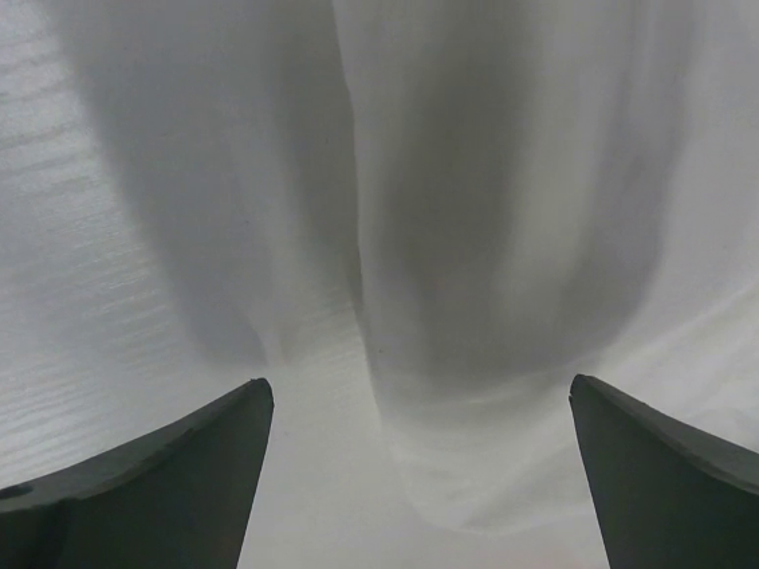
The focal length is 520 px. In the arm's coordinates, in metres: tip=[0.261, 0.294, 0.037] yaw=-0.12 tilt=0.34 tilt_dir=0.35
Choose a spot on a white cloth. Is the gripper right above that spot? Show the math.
White cloth: pixel (533, 193)
Where the gripper would land: (404, 350)
Offset right in the image ≈ 0.034 m
Offset up in the image ≈ 0.050 m
Image right, in the arm's axes = (cos(yaw), sin(yaw)) = (cos(-0.12), sin(-0.12)) = (0.993, -0.120)
Image up, in the arm's axes = (-sin(yaw), cos(yaw)) = (0.120, 0.993)
Move = offset right × image right + offset up × image up = 0.034 × (0.993, -0.120) + 0.050 × (0.120, 0.993) = (0.040, 0.046) m
Target = tip + move = (0.261, 0.294) + (0.040, 0.046) = (0.301, 0.340) m
Length of the move = √(0.040² + 0.046²) = 0.061 m
Lined up (within 0.02 m)? 0.061 ≥ 0.02, so no
